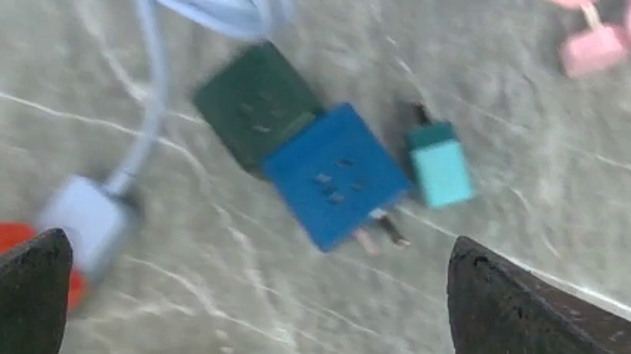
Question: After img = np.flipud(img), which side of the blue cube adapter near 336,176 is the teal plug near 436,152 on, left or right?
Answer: right

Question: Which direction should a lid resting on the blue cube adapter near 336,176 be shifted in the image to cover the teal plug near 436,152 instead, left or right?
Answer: right

